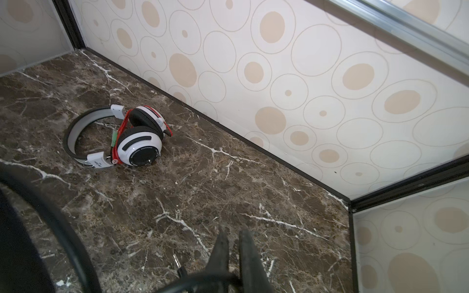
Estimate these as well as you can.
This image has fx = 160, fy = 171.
left or right of the jaws: the white headphones at pixel <134, 141> Left.
How much reach is still needed along the approach axis to get level with the white headphones at pixel <134, 141> (mm)? 275 mm.
